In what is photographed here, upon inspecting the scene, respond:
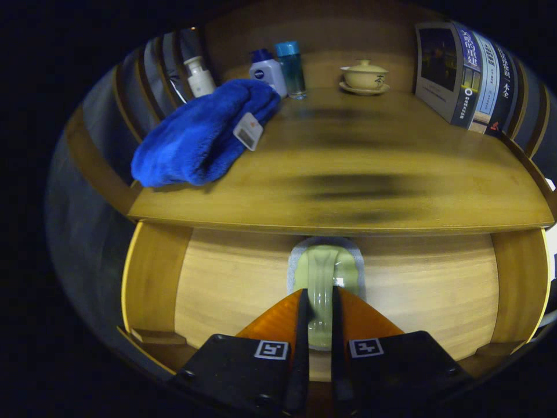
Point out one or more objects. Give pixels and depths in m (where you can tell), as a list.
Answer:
- table [350, 174]: 0.148 m
- small white pump bottle [199, 75]
- drawer handle [324, 273]
- small white tag [248, 130]: 0.197 m
- light blue cap [287, 49]
- crumpled blue towel [199, 136]: 0.151 m

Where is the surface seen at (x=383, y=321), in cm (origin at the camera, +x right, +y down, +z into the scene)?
(5.2, 7.0, 7.3)

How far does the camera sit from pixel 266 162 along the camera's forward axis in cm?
18.8

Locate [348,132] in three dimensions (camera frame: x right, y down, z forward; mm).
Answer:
(75, -102, 189)

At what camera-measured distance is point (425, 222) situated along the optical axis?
10.3 centimetres

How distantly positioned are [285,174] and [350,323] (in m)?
0.143

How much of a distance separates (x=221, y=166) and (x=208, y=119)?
5.7 centimetres

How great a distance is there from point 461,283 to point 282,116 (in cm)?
37.0

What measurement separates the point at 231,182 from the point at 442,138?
0.250 metres

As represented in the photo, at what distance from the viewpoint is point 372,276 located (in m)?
0.184

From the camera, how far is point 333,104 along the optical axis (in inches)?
9.99

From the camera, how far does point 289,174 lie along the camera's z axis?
16.8cm

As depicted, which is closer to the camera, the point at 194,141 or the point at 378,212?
the point at 378,212

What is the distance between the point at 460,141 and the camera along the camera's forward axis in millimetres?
137

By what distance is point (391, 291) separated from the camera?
0.548 ft

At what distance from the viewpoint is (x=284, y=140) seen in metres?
0.207

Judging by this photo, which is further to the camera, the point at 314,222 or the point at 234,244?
the point at 234,244

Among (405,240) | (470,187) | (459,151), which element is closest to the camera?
(470,187)
